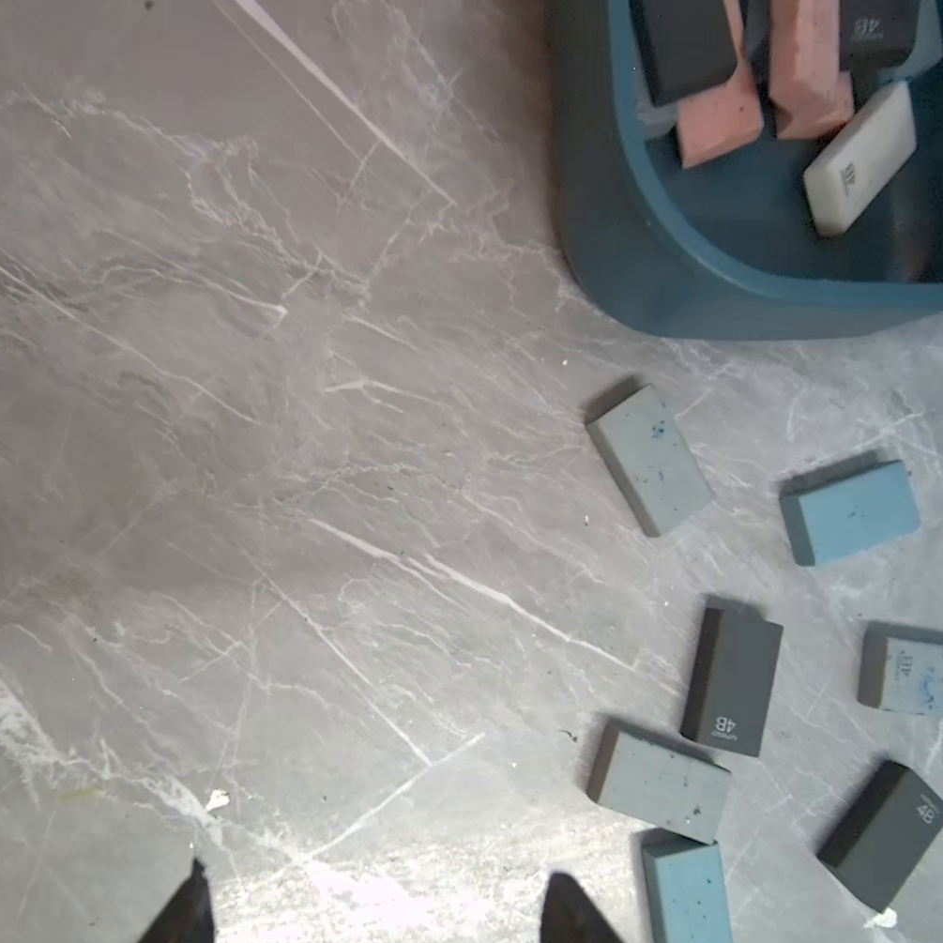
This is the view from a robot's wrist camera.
Cropping away the half of the image with the white eraser at (868, 150), which half would be kept, left or right?
[A] right [B] left
[B] left
Mirror the photo across its vertical centre line. From the grey eraser at (637, 435), which way is the white eraser at (868, 150) now, right or left?
[A] right [B] left
[B] left
Compared with the grey eraser at (637, 435), which side edge of the frame is the blue eraser at (856, 513) closer to, left or right?
[A] right [B] left
[A] right
